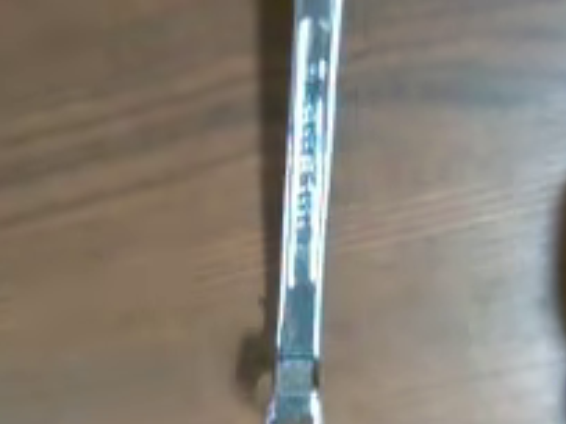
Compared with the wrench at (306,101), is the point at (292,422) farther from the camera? yes
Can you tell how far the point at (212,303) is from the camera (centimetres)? The camera is 23.1 centimetres from the point at (212,303).
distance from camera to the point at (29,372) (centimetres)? Somewhere near 24.0 centimetres.
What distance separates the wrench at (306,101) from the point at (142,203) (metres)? Around 0.047 metres.
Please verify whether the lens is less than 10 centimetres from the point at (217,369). no
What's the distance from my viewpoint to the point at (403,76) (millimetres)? 203 millimetres.
